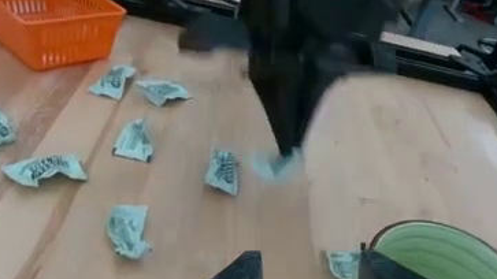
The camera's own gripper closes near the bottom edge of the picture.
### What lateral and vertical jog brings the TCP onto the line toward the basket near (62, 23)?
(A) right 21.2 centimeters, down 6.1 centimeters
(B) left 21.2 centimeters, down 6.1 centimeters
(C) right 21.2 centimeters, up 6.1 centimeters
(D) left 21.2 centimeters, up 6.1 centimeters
(D)

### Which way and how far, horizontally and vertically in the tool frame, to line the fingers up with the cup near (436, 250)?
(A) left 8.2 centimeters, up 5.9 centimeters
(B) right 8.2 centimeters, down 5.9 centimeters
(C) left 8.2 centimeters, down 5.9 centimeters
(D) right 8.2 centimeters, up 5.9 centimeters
(B)

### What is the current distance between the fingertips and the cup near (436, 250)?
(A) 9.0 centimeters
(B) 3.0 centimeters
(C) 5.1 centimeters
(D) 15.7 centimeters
(D)

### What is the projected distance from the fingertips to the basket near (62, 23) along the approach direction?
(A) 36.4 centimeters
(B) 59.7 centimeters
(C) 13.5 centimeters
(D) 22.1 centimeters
(A)

